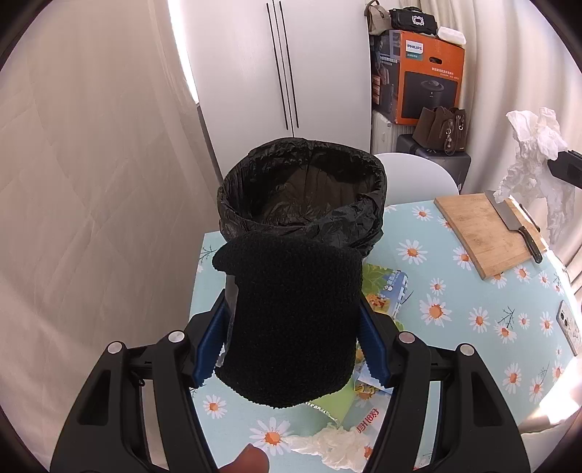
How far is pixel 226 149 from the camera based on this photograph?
1.268 metres

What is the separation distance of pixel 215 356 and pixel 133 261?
551 millimetres

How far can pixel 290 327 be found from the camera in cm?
8.7

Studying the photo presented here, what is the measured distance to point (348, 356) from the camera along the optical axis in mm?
92

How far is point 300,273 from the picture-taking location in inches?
3.62

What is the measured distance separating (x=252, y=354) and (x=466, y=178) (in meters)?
1.388

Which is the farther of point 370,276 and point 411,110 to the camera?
point 411,110

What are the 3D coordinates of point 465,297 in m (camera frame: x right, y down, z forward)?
(0.332, 0.115, 0.319)

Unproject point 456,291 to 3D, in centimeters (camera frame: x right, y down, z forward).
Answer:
(31.6, 10.4, 33.0)

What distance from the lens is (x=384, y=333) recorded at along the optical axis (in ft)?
0.263

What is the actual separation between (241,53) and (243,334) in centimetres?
127.6

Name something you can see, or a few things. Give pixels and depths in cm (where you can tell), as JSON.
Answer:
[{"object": "phone", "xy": [569, 325]}, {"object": "cleaver", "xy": [514, 226]}, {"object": "clear crumpled plastic glove", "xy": [335, 445]}, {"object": "black fuzzy sock", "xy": [291, 320], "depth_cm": 8.7}]

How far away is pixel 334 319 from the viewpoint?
92 millimetres

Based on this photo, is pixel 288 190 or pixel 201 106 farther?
pixel 201 106

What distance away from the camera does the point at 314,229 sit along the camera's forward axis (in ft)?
0.739

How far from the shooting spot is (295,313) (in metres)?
0.088

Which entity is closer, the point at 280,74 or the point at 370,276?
the point at 370,276

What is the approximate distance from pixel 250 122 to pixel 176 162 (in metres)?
0.570
